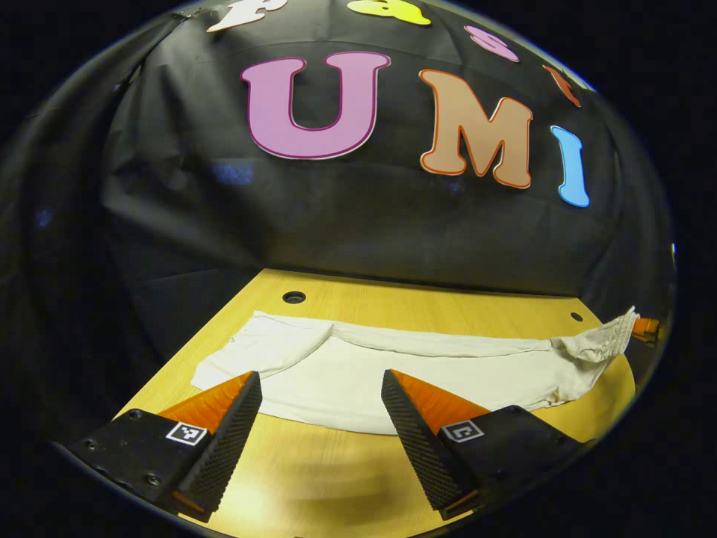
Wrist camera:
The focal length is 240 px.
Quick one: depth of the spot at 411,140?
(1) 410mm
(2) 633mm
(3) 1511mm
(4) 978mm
1
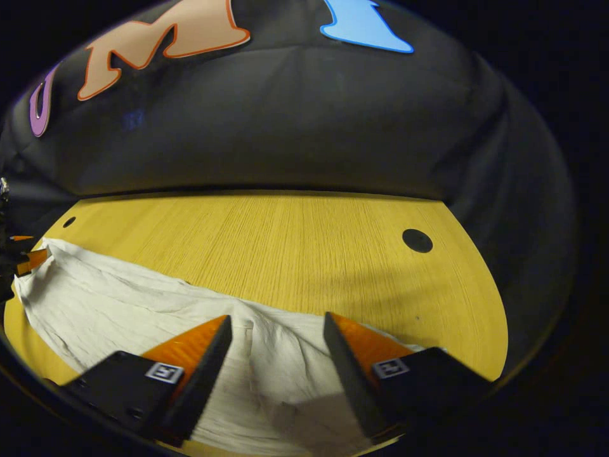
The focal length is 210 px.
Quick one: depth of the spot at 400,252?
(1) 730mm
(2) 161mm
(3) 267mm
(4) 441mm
3
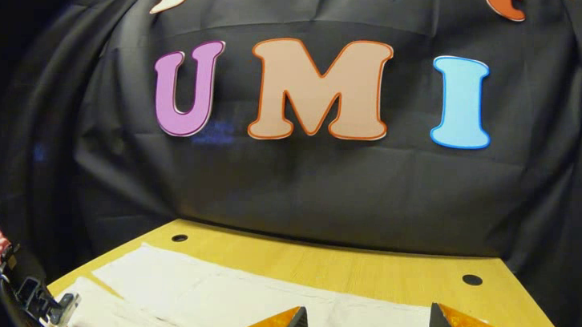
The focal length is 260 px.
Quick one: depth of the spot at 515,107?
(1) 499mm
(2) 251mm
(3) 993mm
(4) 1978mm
1
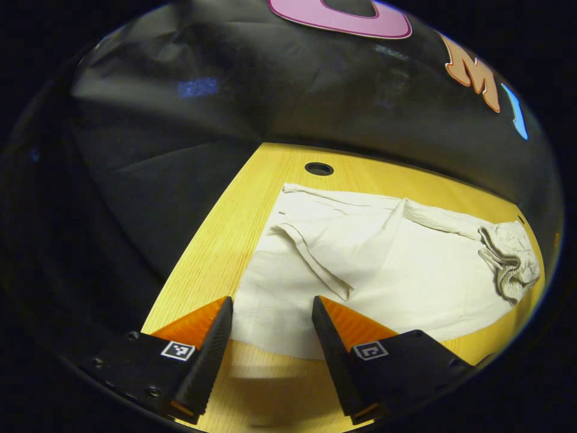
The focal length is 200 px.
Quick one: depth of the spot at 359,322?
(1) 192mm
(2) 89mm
2
